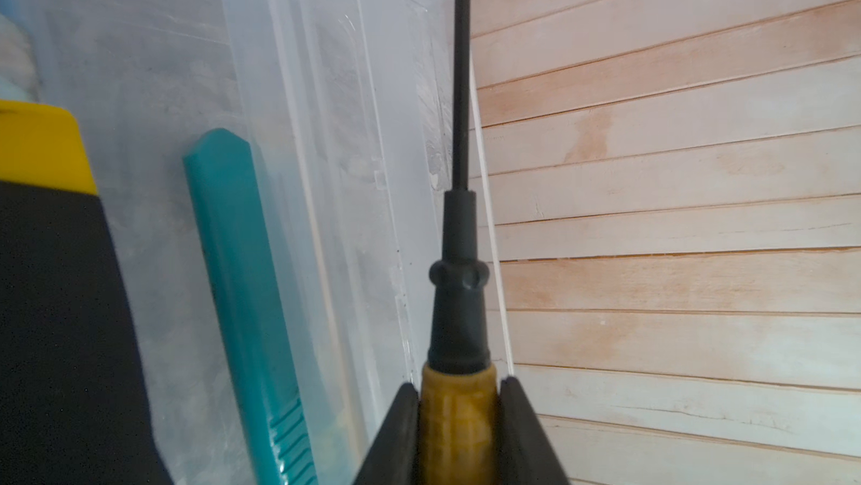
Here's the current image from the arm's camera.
Q: What is the forward (approach-axis) distance from the jaw tips to the teal utility knife located at (242, 279)?
(A) 0.7 cm (B) 2.9 cm (C) 1.2 cm (D) 1.8 cm
A: (B) 2.9 cm
Q: Distance from the jaw tips to the screwdriver located at (458, 252) along the approach axis?
A: 1.7 cm.
Q: how much left or right till im lined up with the screwdriver located at (458, 252)
A: Right by 0.1 cm.
Q: In the image from the wrist camera, what shift lines the gripper up on the teal utility knife located at (242, 279)?
(A) right by 6.6 cm, up by 1.5 cm (B) left by 6.6 cm, up by 1.5 cm
A: (B) left by 6.6 cm, up by 1.5 cm
Q: Seen from my wrist camera, is the screwdriver located at (458, 252) above or below my line, and how far?
(A) up by 3.2 cm (B) down by 3.2 cm
A: (A) up by 3.2 cm
